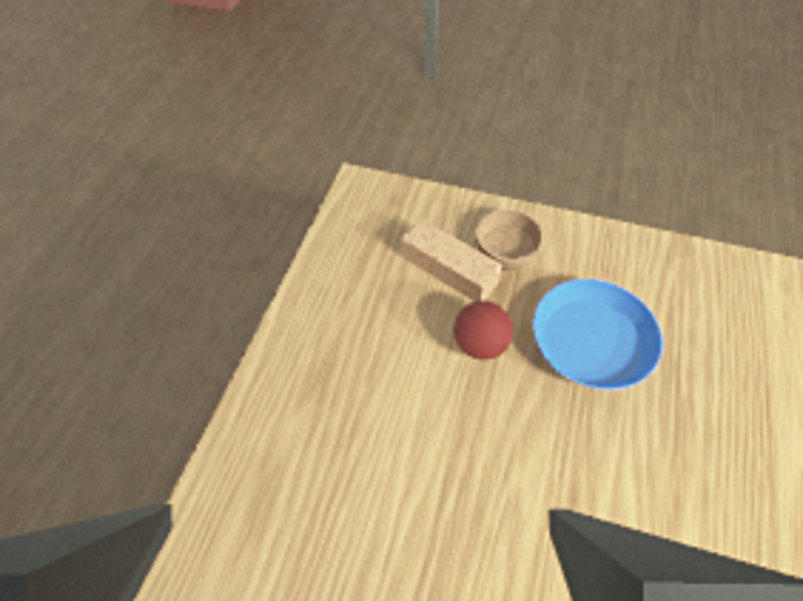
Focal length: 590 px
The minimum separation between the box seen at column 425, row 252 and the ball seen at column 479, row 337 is 0.012 meters.
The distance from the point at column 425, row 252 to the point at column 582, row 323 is 0.130 meters.
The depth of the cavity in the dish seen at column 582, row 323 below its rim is 0.015 meters.
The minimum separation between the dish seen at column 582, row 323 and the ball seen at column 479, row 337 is 0.016 meters.
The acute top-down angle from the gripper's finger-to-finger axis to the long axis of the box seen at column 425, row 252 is 38 deg.
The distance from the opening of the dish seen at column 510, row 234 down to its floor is 0.016 meters.
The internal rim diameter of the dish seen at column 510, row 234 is 0.049 meters.
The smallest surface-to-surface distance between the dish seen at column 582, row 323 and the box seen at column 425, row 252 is 0.039 meters.
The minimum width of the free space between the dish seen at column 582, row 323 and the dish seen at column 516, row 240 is 0.032 meters.
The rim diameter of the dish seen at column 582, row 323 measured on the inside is 0.087 meters.
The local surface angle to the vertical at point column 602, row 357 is 90 deg.
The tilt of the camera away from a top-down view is 32 deg.
